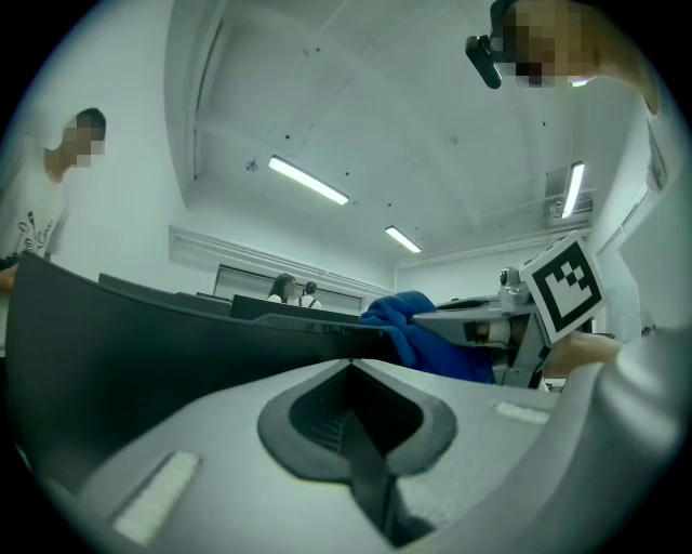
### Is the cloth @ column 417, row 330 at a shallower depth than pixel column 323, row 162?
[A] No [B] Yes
[B] Yes

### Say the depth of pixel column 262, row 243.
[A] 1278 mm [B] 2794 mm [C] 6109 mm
[B] 2794 mm

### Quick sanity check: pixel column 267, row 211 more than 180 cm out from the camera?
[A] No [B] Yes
[B] Yes

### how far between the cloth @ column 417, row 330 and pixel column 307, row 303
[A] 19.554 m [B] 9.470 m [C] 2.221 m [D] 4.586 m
[C] 2.221 m

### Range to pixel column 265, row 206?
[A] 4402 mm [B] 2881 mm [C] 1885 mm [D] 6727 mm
[B] 2881 mm

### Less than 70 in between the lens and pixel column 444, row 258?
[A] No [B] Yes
[A] No

